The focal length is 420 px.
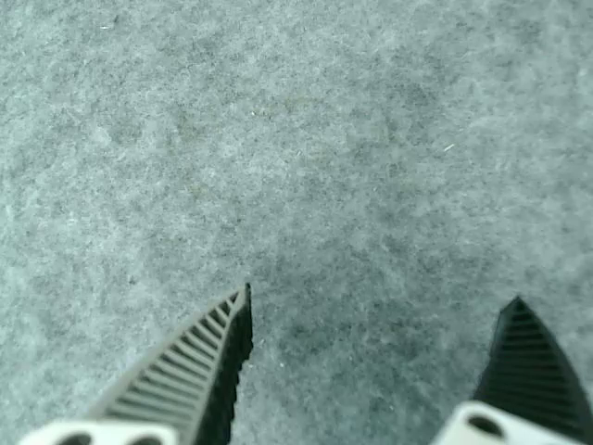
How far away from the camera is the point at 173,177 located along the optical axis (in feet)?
0.575

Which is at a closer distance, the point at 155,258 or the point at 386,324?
the point at 386,324

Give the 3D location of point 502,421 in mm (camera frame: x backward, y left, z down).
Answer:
(-65, -32, 31)

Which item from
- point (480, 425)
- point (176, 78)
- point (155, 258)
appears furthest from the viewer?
point (176, 78)

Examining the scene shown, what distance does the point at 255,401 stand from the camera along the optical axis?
145 mm

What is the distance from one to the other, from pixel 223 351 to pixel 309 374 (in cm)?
5.9

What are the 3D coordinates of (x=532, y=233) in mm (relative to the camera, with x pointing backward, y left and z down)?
(-143, -81, 3)

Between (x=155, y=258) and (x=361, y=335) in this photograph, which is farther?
(x=155, y=258)

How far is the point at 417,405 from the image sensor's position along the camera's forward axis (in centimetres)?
13.5

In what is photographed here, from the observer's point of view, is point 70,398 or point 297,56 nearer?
point 70,398

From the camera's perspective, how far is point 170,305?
160 millimetres

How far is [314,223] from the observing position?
0.519 feet

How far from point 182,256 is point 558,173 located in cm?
14.1

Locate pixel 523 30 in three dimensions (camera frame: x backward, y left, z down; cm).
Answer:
(-16.3, -8.9, -7.5)

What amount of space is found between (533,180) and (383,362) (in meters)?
0.082

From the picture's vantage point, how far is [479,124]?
15.7 centimetres

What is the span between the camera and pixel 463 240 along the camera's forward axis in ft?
0.480

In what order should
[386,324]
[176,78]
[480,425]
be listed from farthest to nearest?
[176,78] > [386,324] > [480,425]

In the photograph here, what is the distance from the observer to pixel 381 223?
0.153 m

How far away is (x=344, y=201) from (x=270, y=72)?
6.7cm

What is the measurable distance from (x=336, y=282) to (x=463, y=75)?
0.309 feet

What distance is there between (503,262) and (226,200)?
0.104 meters

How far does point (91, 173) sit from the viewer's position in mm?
183
